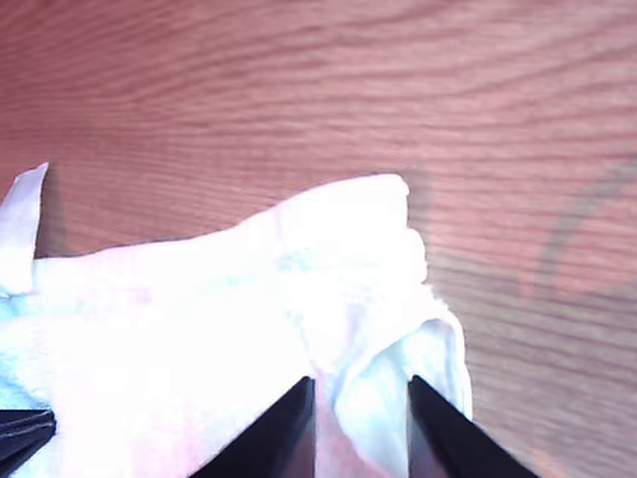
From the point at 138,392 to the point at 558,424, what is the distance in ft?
0.446

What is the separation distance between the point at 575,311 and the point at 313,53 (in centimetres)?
9.1

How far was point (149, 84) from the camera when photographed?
0.736ft

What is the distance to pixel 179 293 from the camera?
0.210m

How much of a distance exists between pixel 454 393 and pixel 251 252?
71 mm

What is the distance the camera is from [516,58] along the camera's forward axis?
0.456ft

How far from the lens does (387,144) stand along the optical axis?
162 millimetres

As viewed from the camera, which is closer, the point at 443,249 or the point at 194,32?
the point at 443,249

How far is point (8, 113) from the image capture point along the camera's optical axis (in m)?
0.291

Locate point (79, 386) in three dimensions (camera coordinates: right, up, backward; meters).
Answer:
(-0.083, -0.051, -0.243)

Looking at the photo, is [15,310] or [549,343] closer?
[549,343]

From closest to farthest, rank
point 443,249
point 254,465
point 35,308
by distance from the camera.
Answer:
point 254,465, point 443,249, point 35,308

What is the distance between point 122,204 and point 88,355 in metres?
0.053

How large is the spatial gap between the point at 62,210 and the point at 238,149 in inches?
4.02

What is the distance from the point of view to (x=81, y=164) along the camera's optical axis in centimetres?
25.6

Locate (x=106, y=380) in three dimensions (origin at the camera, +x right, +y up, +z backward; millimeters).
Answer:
(-71, -47, -233)

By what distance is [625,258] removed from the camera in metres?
0.126

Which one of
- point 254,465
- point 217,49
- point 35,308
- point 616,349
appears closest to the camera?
point 254,465

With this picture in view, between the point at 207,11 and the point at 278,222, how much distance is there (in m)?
0.070

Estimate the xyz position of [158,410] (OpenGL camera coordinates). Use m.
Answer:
(-0.049, -0.053, -0.214)

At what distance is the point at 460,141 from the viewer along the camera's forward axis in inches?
5.86

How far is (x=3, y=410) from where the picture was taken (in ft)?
0.852

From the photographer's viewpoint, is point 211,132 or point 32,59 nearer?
point 211,132
